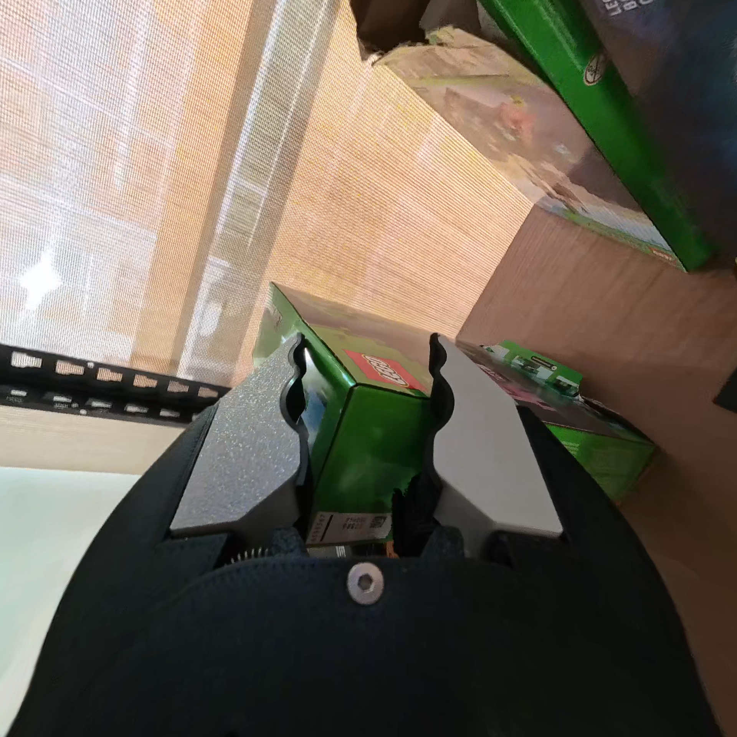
Operator: Quick one: depth of point 539,391 in inches?
Robot: 8.9in
Operator: Is point 207,597 nearer the camera than point 183,81 is?
Robot: yep
Operator: How far is point 276,208 from me, looking through this camera in inches?
Robot: 12.4in
Operator: Estimate the camera's range to point 459,98. I need it in inches.
Robot: 8.6in
Operator: Pick the nearer of point 214,81 and point 190,677.
Robot: point 190,677
Operator: Tell me how far it is between point 190,677 and point 207,597. I need it in inches.
Robot: 0.4in
